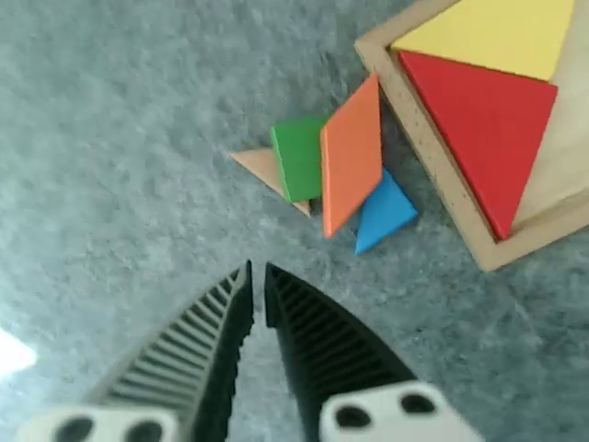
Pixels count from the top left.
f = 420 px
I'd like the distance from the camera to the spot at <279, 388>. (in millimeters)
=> 205 mm
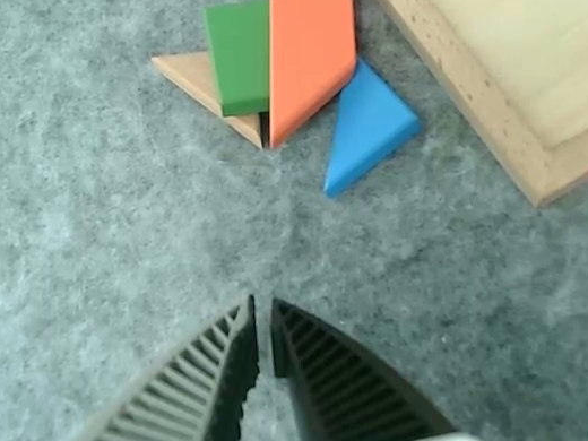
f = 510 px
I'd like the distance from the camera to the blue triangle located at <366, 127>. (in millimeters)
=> 142 mm
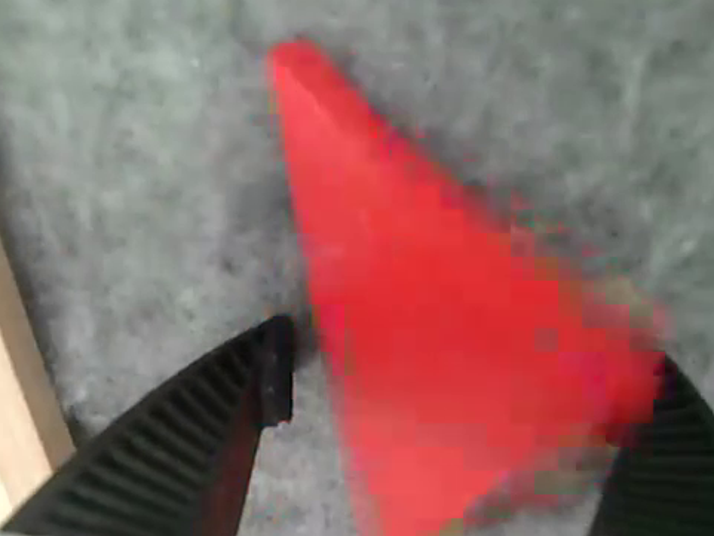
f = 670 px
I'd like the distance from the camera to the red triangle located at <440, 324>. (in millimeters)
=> 107 mm
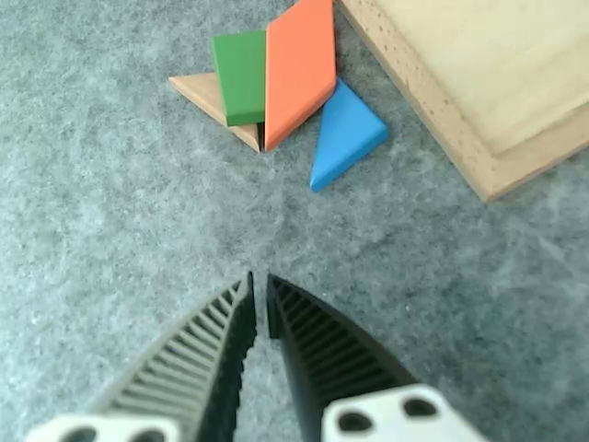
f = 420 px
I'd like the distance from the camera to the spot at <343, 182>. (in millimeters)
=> 143 mm
